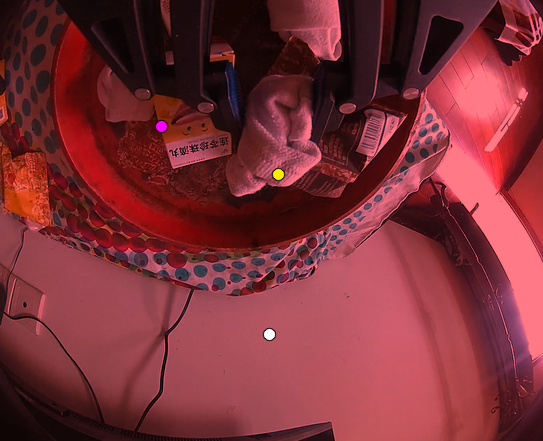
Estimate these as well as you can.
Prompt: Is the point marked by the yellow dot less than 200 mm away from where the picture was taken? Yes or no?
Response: yes

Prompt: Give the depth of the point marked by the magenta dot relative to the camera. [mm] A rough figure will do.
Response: 117

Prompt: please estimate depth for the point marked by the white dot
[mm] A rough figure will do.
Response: 406

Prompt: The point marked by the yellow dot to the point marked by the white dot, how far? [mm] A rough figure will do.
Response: 404

